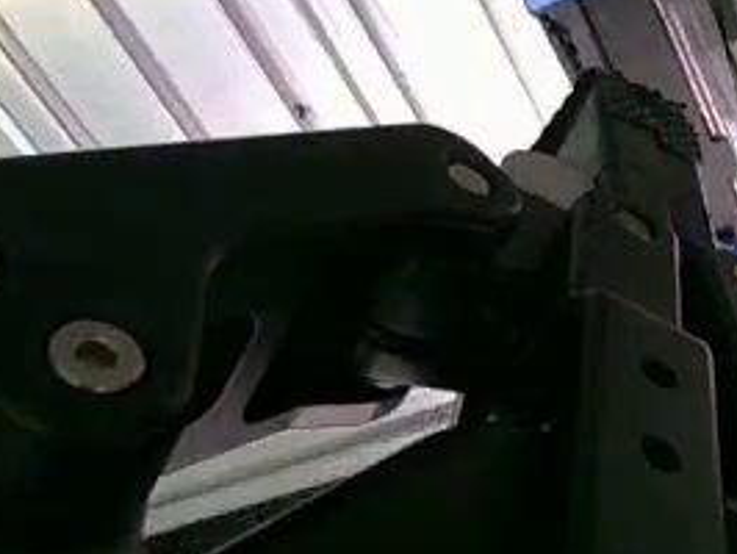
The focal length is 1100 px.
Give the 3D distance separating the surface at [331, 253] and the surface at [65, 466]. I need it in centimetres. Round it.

4

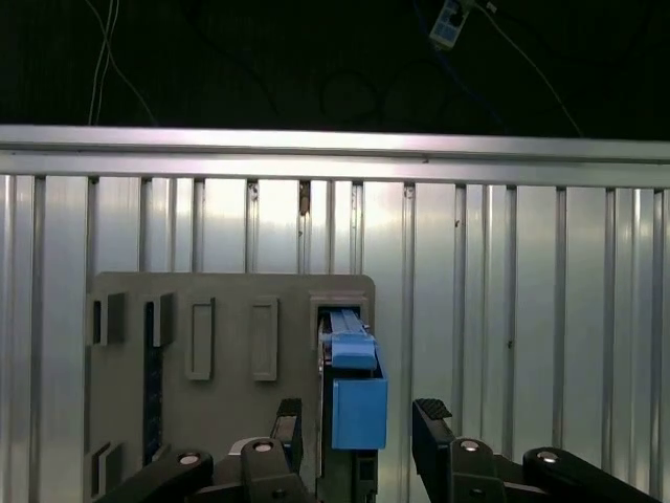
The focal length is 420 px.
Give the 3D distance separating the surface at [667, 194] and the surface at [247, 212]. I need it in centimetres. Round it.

33

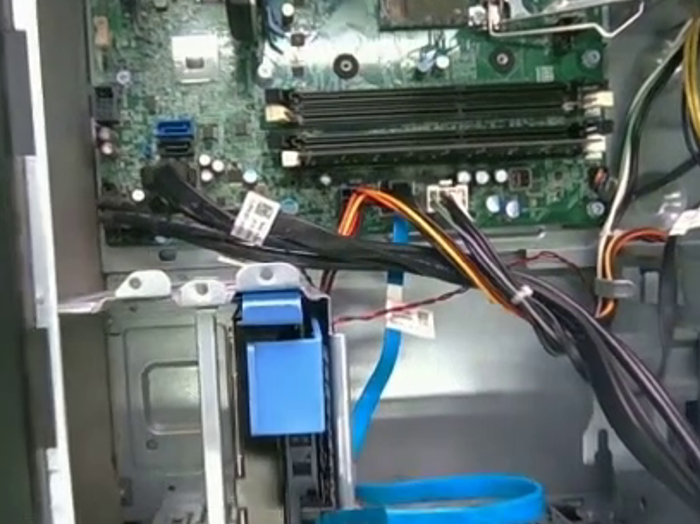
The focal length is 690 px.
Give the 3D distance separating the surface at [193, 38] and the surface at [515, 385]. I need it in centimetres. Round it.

24

